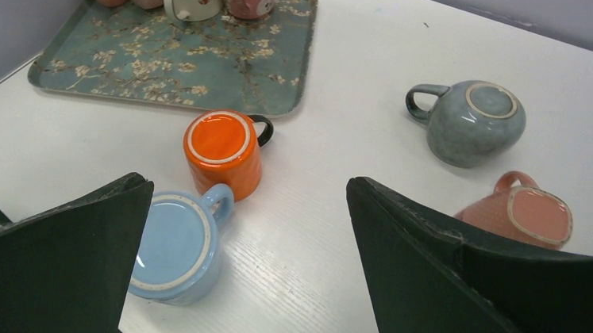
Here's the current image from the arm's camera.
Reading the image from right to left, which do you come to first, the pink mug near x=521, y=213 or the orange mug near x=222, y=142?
the pink mug
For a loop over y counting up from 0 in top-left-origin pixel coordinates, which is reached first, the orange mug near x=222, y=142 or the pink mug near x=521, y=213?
the orange mug
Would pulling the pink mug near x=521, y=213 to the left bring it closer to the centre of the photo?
yes
